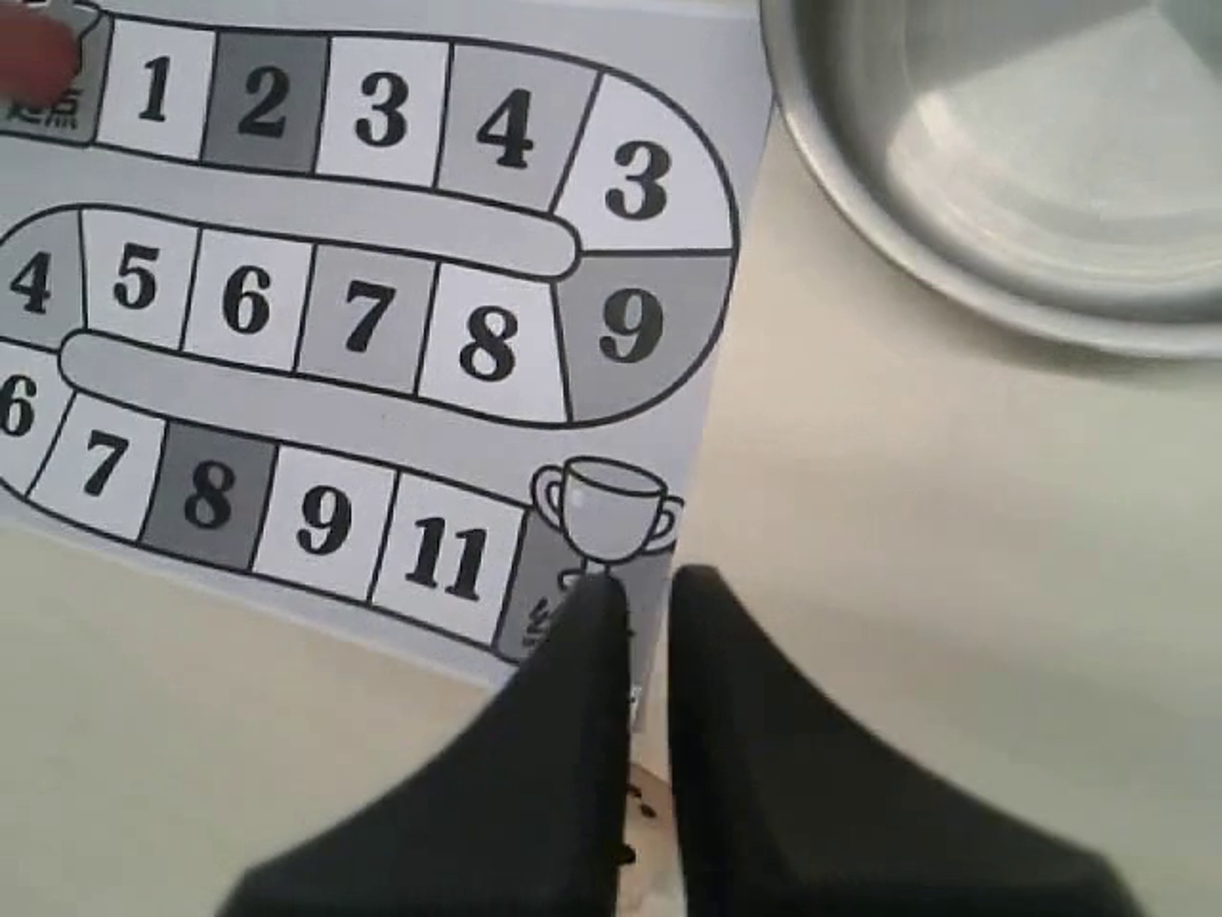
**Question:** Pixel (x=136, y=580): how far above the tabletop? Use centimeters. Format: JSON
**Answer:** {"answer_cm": 0.0}

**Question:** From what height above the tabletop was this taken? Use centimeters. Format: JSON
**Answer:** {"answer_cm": 26.7}

